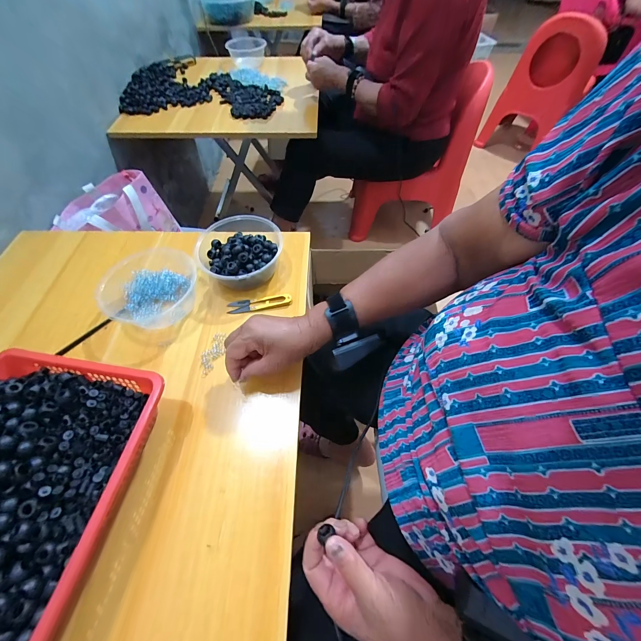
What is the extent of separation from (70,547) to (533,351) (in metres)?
0.434

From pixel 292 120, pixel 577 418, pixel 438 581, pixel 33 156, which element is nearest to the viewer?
pixel 577 418

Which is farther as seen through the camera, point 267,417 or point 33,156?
point 33,156

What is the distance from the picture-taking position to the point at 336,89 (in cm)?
84.2

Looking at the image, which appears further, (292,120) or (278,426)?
(292,120)

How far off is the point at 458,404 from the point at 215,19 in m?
1.818

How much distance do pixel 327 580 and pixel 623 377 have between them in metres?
0.287

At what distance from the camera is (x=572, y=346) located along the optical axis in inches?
6.59

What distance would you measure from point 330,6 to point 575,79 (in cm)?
120.7

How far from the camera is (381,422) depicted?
14.45 inches

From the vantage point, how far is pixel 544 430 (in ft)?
0.569

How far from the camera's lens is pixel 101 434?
0.329 meters

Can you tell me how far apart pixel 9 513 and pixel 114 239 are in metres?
0.448

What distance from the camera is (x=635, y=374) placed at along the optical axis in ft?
0.453

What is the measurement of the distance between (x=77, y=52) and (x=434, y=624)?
1204 millimetres

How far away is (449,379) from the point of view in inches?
9.13

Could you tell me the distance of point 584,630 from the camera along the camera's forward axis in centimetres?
15.1

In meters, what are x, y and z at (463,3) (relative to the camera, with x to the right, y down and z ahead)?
(0.362, -0.802, 0.710)

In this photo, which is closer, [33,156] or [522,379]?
[522,379]

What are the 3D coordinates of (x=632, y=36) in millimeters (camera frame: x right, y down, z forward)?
(1457, -1328, 1308)

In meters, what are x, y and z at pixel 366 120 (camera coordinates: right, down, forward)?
(0.146, -0.627, 0.881)

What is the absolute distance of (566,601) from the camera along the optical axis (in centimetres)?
15.8

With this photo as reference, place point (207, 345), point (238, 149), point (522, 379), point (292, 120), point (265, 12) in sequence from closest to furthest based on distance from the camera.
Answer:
point (522, 379)
point (207, 345)
point (292, 120)
point (238, 149)
point (265, 12)
